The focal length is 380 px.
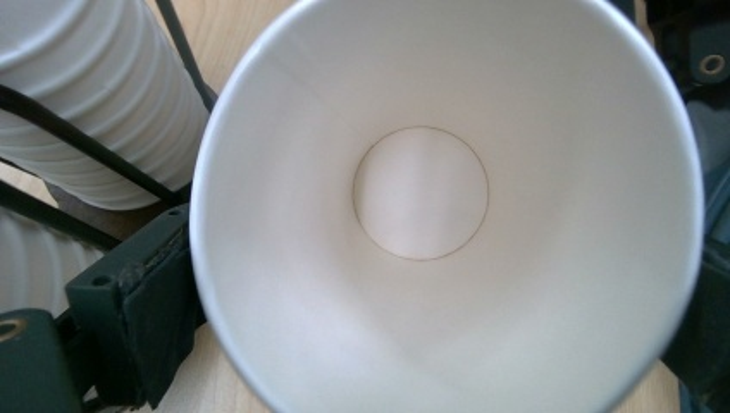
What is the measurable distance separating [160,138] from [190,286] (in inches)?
5.48

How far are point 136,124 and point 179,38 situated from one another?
55 mm

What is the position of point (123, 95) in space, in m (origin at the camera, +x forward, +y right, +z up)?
(0.142, -0.093, 0.043)

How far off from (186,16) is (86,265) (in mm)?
202

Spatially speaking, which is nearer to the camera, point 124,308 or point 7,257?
point 124,308

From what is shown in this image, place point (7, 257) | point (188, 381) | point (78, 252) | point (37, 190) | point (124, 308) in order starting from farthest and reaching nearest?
point (37, 190) > point (188, 381) > point (78, 252) > point (7, 257) > point (124, 308)

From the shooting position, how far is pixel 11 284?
4.22 inches

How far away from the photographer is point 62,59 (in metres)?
0.12

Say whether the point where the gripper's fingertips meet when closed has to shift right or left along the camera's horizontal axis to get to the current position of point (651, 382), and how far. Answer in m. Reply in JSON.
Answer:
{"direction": "right", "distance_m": 0.153}

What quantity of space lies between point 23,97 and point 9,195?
0.098ft

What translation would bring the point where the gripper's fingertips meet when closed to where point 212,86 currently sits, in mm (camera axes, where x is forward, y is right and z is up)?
(137, -112, 82)

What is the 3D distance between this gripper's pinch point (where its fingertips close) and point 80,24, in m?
0.11

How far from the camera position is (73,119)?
0.13 m

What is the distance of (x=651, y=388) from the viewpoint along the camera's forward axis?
209 millimetres

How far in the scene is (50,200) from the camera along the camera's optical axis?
0.21 meters

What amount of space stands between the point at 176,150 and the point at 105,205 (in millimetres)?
53

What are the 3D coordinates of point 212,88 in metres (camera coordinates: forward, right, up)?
(0.248, -0.102, 0.079)

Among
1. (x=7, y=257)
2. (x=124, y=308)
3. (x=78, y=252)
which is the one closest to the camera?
(x=124, y=308)

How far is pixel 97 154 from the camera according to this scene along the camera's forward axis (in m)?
0.14

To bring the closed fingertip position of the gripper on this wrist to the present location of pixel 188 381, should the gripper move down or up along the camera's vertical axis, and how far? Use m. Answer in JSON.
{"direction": "down", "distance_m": 0.089}

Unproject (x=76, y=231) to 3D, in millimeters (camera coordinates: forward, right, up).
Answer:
(136, -106, -9)

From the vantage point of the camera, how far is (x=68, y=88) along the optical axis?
12.2 cm

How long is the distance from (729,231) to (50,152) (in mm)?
354

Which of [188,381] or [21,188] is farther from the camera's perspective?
[21,188]

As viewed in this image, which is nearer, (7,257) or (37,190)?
(7,257)

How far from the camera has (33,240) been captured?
0.12 meters

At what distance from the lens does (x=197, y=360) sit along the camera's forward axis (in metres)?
0.20
